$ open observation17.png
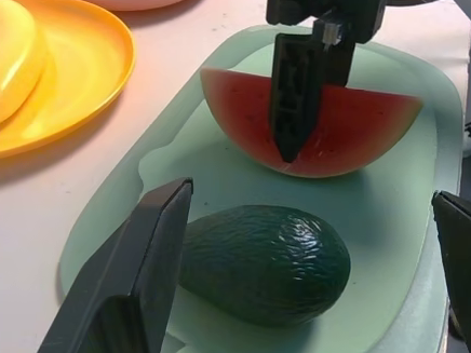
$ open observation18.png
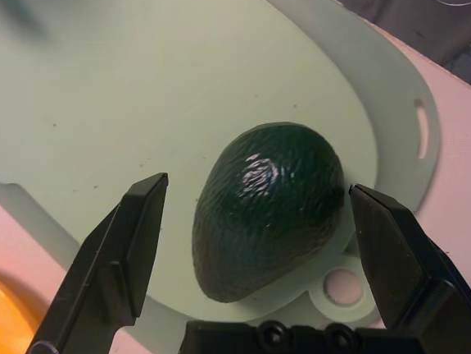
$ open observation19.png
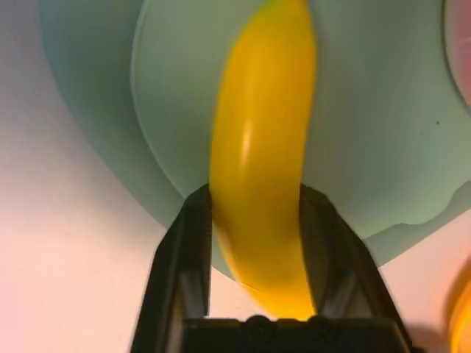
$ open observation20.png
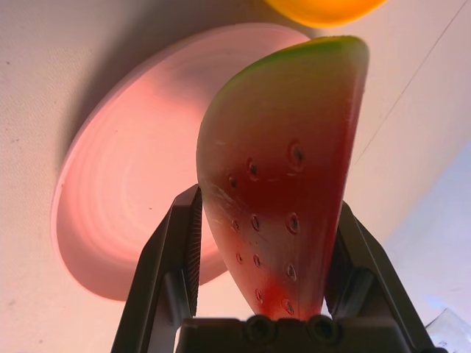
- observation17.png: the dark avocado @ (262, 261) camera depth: 183 mm.
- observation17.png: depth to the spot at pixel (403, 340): 215 mm.
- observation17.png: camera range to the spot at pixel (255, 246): 186 mm.
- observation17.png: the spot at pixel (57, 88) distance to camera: 350 mm.
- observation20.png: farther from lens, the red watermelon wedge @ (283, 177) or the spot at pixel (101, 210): The spot at pixel (101, 210).
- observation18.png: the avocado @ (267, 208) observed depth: 117 mm.
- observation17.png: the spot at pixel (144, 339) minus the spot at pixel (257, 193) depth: -198 mm.
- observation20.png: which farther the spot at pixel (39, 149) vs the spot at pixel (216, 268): The spot at pixel (216, 268).
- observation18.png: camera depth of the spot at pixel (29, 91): 224 mm.
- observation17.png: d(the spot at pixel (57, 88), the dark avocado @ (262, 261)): 248 mm.
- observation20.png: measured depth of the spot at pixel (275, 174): 84 mm.
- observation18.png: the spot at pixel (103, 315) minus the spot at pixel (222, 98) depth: -105 mm.
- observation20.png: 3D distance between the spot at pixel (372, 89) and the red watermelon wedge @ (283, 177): 209 mm.
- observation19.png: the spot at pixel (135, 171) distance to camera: 136 mm.
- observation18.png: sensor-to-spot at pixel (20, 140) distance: 228 mm.
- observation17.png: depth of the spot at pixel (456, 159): 299 mm.
